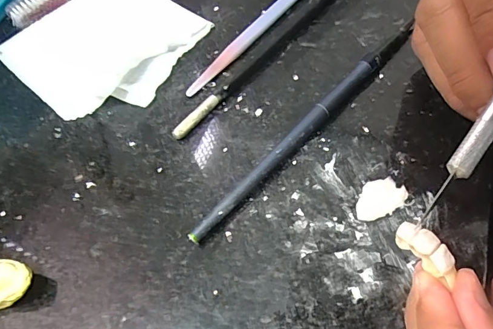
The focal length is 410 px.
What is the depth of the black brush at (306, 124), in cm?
19.7
